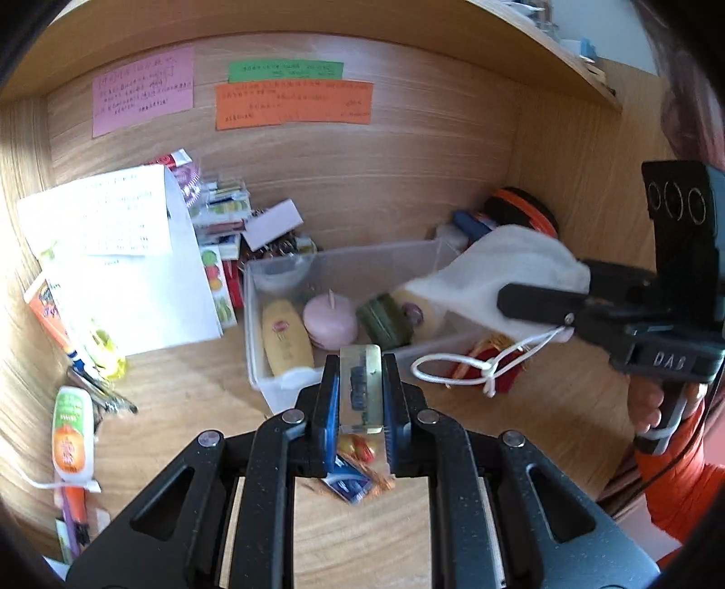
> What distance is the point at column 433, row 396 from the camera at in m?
About 0.265 meters from the camera.
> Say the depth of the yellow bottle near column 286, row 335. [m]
Roughly 0.272 meters from the viewpoint.
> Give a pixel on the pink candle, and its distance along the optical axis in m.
column 330, row 320, 0.283 meters
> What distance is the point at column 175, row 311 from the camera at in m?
Estimated at 0.255 meters.
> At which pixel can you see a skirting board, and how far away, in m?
I can't answer that: there isn't a skirting board in the photo.
